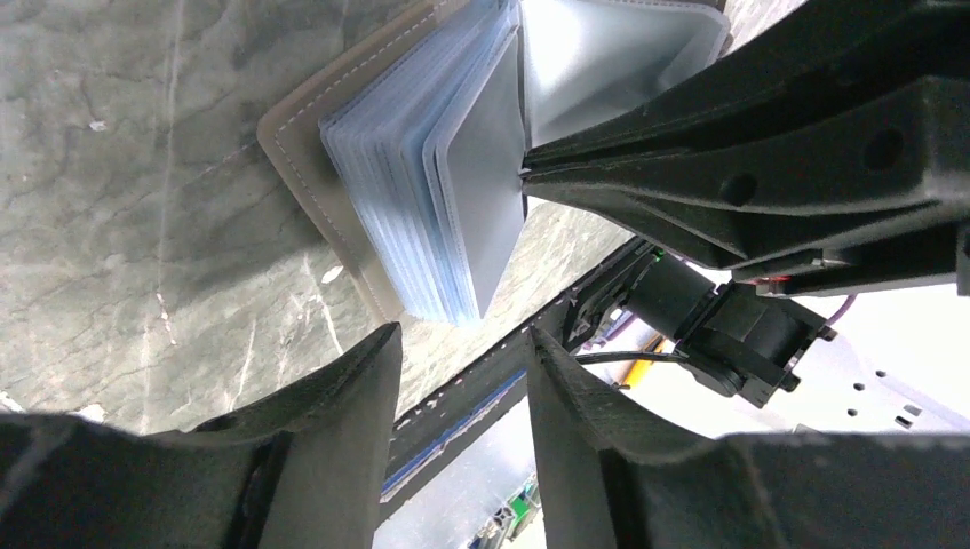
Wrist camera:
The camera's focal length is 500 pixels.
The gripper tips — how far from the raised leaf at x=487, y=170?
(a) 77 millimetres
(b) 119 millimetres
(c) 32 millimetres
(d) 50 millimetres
(d) 50 millimetres
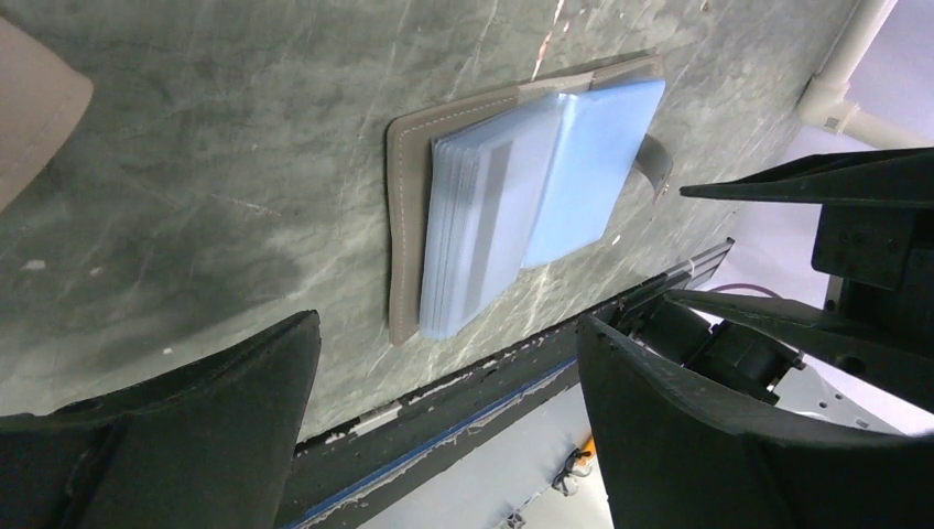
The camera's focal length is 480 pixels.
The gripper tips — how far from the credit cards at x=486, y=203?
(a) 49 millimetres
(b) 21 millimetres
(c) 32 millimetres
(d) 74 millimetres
(a) 49 millimetres
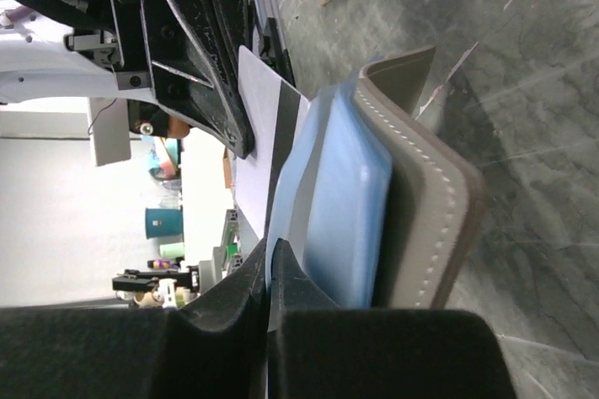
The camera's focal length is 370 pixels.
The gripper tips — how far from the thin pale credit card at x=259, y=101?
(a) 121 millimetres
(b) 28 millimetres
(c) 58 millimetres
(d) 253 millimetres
(c) 58 millimetres
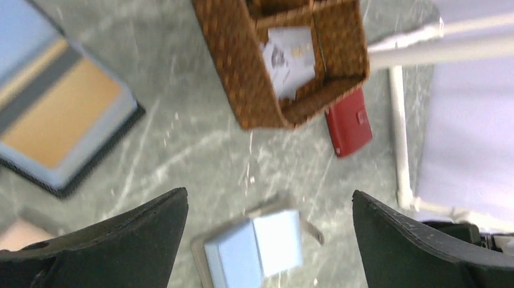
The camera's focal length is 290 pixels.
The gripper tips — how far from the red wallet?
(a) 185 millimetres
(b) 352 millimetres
(b) 352 millimetres
